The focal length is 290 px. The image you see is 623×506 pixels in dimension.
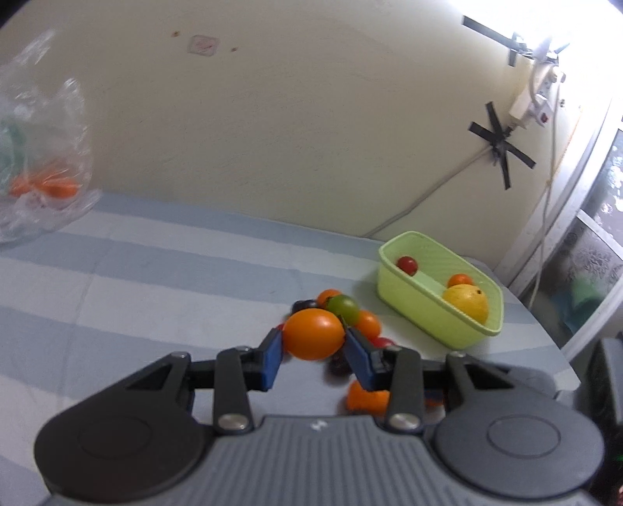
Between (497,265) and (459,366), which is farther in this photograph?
(497,265)

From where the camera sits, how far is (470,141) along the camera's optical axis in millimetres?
402

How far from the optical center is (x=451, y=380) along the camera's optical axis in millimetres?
79

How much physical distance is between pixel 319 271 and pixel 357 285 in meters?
0.048

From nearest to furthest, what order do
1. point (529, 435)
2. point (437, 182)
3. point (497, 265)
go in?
point (529, 435)
point (437, 182)
point (497, 265)

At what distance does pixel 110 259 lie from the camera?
0.217 m

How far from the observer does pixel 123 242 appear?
24.3 centimetres

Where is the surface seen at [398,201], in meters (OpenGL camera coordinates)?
(0.129, 0.108, -0.449)

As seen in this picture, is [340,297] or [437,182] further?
[437,182]

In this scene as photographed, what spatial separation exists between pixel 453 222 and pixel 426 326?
0.294 metres

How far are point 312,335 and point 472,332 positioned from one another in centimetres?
20.4

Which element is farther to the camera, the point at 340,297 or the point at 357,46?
the point at 357,46

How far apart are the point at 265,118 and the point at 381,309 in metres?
0.264

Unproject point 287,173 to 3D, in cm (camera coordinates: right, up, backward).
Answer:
(-4.2, 12.9, -37.4)

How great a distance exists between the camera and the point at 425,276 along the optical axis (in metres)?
0.420

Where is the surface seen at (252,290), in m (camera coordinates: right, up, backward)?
(-0.061, -0.020, -0.264)

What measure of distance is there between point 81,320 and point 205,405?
114 mm

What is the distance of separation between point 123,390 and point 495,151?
1.845 ft

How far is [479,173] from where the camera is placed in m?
0.448

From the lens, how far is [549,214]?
515 millimetres

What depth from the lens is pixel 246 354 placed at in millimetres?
105

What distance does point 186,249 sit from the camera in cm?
27.7

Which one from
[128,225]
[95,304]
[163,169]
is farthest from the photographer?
[163,169]
